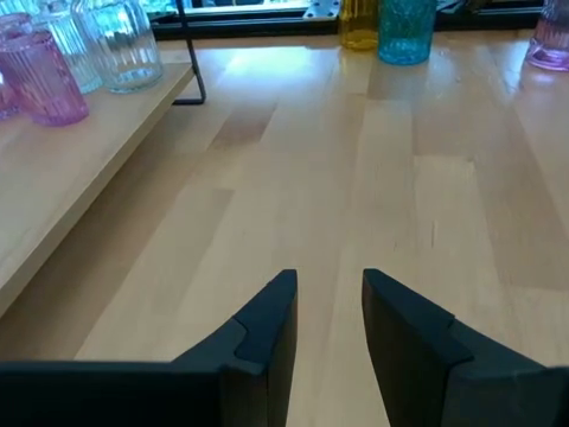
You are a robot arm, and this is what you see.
closer: the point at (545, 115) or the point at (456, 250)	the point at (456, 250)
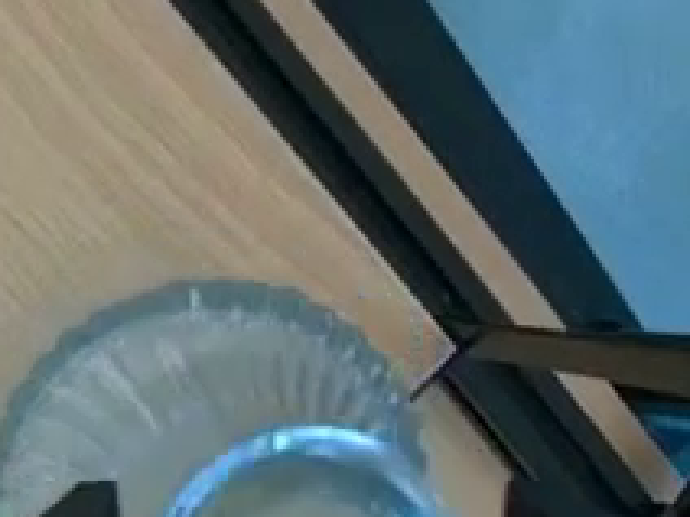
closer: the point at (232, 89) or the point at (437, 408)	the point at (232, 89)
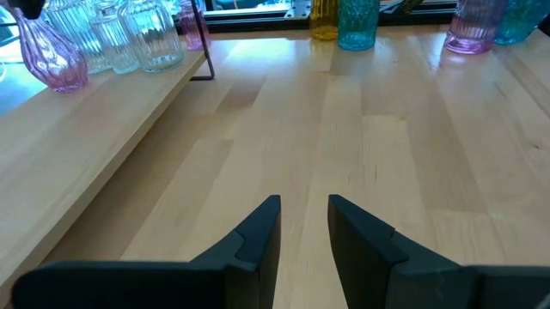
closer: the point at (102, 70) or the point at (117, 175)	the point at (117, 175)
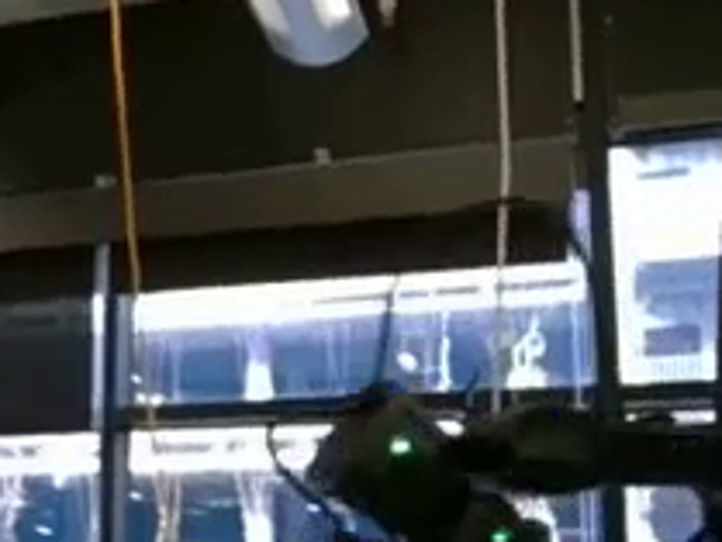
closer: the point at (298, 29) or the point at (437, 12)	the point at (298, 29)
